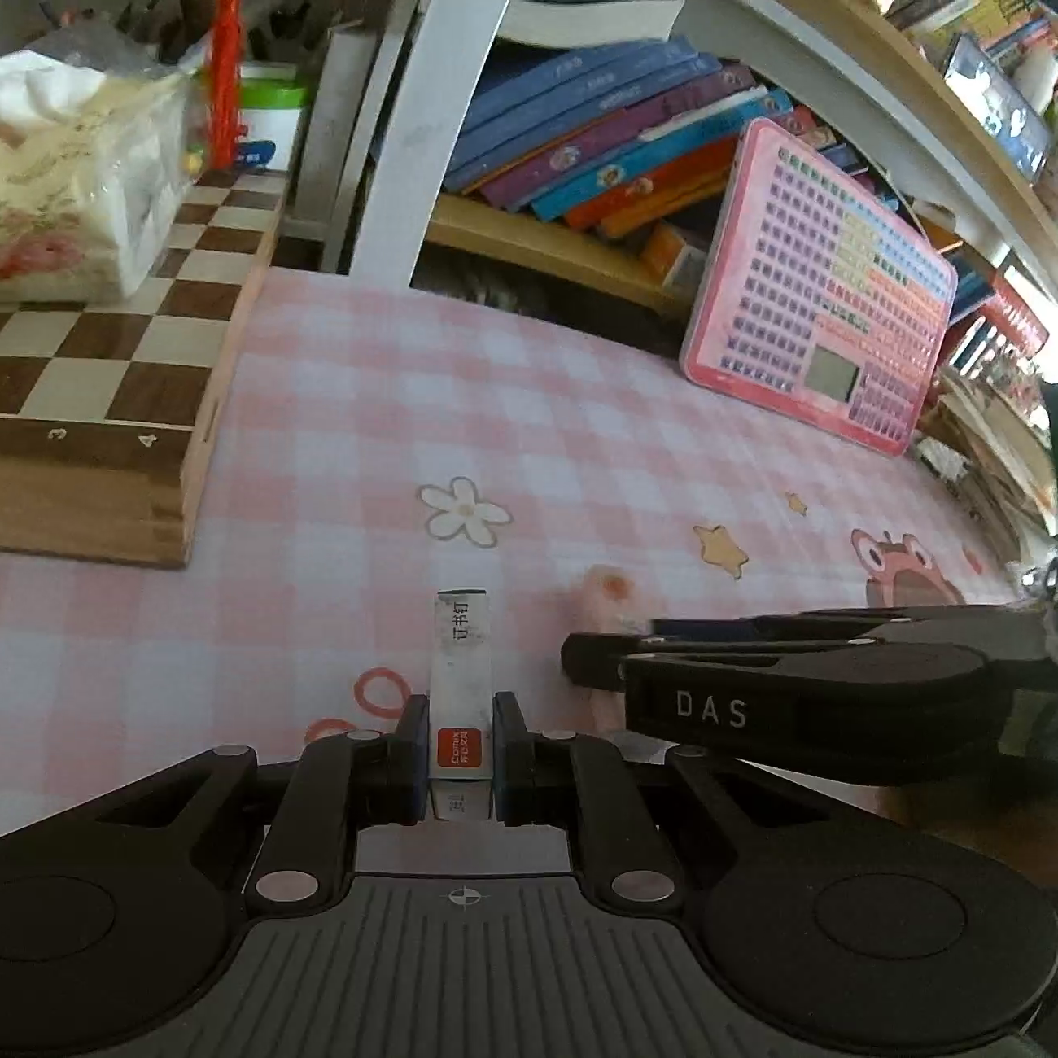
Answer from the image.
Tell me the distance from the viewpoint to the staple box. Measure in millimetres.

about 130 mm

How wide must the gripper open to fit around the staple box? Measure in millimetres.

about 13 mm

